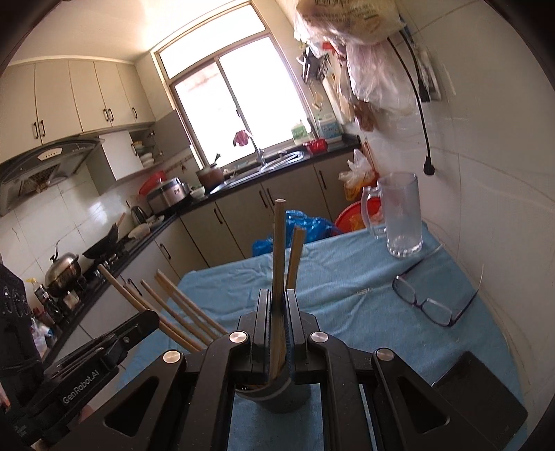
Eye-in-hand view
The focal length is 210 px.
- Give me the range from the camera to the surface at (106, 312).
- Close to 0.779 m.
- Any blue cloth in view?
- yes
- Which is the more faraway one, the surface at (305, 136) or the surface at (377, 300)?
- The surface at (305, 136) is the more distant one.
